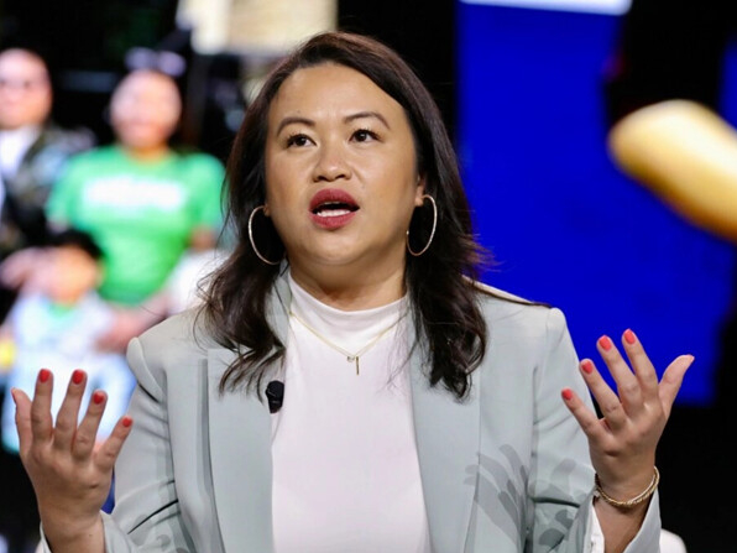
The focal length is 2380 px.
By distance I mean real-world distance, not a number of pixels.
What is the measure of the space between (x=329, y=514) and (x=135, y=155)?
171 inches

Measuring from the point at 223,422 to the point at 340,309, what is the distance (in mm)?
367

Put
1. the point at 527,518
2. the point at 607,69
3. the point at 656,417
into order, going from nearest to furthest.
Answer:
the point at 656,417, the point at 527,518, the point at 607,69

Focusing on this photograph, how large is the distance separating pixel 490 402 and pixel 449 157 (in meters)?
0.51

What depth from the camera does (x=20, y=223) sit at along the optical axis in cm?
777

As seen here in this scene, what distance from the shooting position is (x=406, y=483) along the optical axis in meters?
3.63

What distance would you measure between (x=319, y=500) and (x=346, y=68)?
2.37ft

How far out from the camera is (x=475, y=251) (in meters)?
4.02

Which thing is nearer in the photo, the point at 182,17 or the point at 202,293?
the point at 202,293

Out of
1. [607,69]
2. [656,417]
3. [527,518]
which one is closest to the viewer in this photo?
[656,417]

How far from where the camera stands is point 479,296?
3951 mm

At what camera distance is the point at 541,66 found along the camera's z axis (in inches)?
298

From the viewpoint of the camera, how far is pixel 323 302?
3955 millimetres

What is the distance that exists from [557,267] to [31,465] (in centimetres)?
455

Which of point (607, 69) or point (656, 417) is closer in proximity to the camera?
point (656, 417)

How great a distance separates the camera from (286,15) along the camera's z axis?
25.3 feet

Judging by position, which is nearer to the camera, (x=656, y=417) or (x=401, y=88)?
(x=656, y=417)

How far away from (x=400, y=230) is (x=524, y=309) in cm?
24

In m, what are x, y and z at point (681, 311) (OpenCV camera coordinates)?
(0.98, 0.11, 7.48)

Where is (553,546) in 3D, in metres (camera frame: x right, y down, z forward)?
(0.28, 0.41, 3.66)

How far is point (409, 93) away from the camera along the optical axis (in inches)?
152

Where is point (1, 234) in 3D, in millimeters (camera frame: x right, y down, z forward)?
(-1198, -137, 7768)

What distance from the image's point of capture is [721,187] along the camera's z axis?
7.27m
